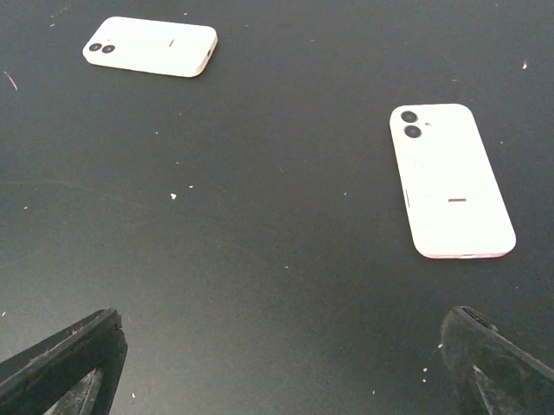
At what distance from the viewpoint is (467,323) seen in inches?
3.24

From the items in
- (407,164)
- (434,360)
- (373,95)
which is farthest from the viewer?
(373,95)

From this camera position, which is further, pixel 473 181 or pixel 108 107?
pixel 108 107

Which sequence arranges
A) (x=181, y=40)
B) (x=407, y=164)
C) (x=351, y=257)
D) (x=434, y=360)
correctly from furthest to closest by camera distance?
(x=181, y=40) > (x=407, y=164) > (x=351, y=257) > (x=434, y=360)

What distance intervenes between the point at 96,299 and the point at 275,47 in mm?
320

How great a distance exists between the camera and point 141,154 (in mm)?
331

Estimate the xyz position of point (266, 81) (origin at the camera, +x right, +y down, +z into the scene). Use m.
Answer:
(-0.008, -0.137, 0.366)

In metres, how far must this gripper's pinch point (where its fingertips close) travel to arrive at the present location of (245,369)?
0.17

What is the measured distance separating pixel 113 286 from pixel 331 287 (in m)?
0.17

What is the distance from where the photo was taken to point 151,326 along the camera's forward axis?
256 millimetres

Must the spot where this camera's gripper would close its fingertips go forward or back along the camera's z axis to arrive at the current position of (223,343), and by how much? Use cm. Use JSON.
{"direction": "forward", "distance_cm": 15.1}

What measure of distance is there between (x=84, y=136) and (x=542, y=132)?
17.61 inches

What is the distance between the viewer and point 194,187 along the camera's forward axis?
12.21 inches

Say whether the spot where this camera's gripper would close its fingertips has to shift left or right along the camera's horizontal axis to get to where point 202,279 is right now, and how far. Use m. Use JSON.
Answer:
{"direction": "left", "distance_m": 0.060}

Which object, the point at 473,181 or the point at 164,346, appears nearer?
the point at 164,346

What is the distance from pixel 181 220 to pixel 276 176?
0.09 metres

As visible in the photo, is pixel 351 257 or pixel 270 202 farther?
pixel 270 202

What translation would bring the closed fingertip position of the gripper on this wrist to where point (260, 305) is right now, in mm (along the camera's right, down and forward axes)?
(-12, 41, 162)

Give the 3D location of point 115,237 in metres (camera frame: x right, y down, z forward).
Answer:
(-0.137, 0.025, 0.292)

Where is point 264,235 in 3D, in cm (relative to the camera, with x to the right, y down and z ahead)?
(-0.8, 2.3, 28.3)

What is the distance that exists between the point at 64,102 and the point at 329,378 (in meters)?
0.39

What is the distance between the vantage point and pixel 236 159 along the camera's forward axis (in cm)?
32.1

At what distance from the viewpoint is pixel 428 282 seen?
25.7 centimetres

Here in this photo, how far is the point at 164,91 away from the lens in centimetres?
37.0

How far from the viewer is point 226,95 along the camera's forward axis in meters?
0.36

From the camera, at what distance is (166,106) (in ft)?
1.18

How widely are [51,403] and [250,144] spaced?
11.09 inches
